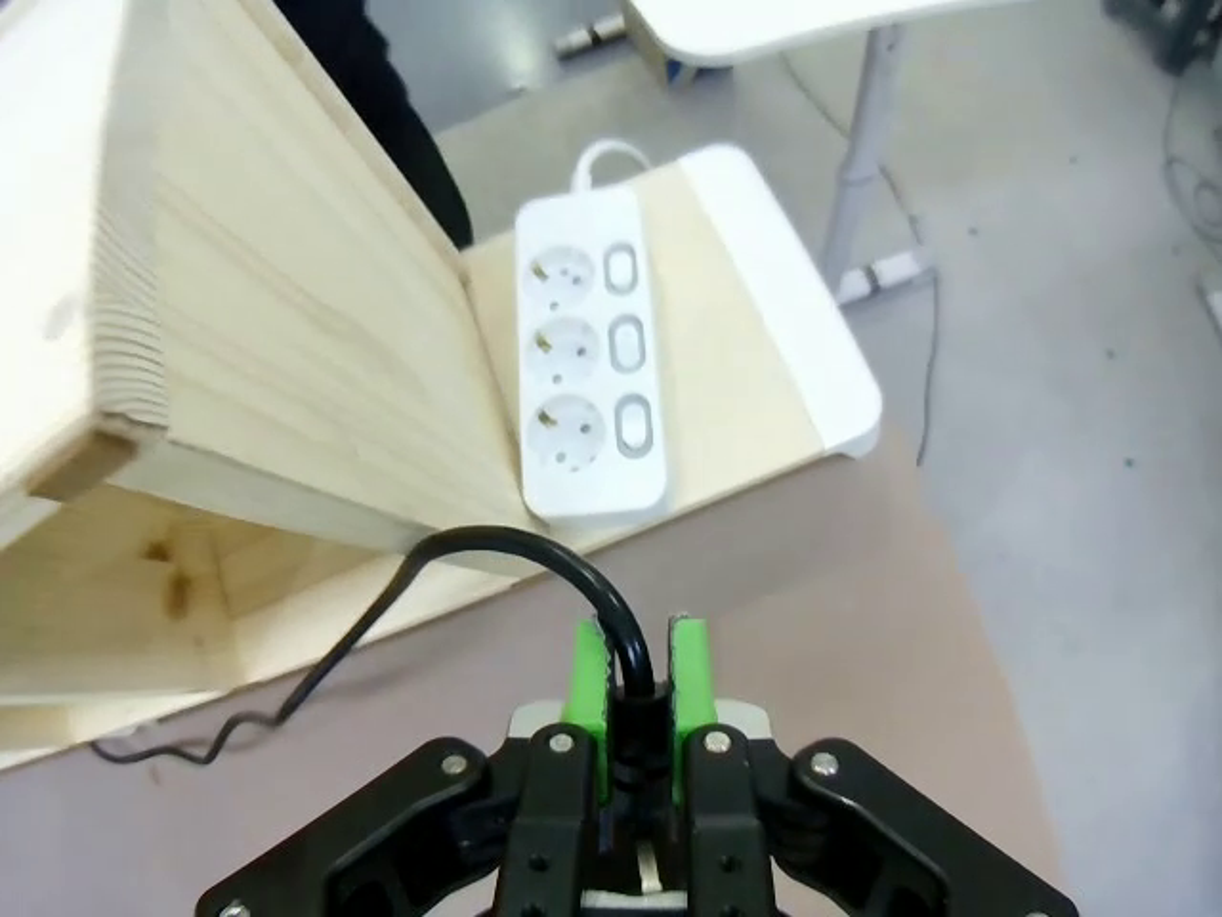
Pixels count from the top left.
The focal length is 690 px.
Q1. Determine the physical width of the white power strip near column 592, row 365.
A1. about 2.8 inches

